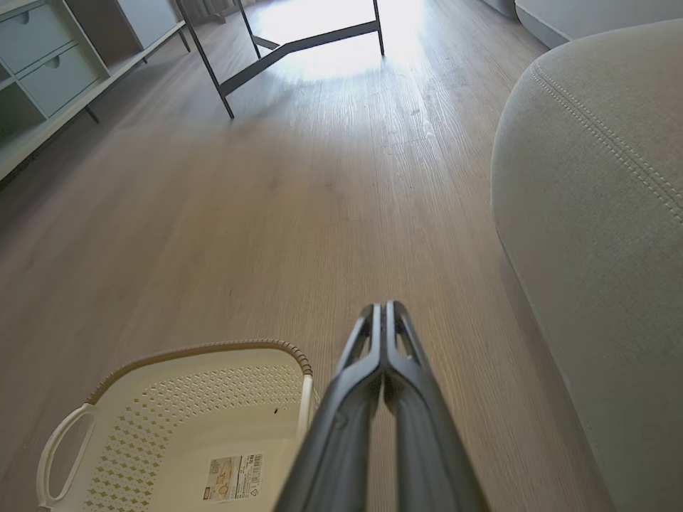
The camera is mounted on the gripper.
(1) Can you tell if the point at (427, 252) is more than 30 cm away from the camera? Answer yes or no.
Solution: Yes
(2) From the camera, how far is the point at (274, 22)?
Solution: I'd say 222.9 cm.
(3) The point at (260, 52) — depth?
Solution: About 180.8 cm from the camera.
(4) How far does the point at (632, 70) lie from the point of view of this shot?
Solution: 28.4 cm or so.
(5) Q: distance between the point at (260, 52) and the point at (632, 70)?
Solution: Straight line: 187.2 cm.
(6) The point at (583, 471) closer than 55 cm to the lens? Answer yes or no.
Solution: Yes
